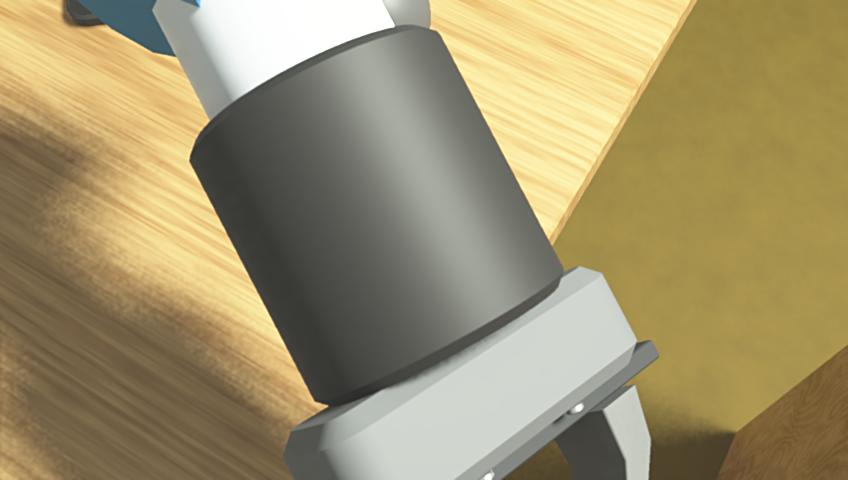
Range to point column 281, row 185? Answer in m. about 0.197 m
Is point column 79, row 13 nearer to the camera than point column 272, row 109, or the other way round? point column 272, row 109
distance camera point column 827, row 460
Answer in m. about 0.684 m
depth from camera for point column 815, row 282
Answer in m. about 1.168 m
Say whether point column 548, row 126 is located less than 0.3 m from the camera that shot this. nope
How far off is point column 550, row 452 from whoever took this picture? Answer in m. about 1.063 m
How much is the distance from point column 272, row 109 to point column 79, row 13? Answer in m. about 0.283 m
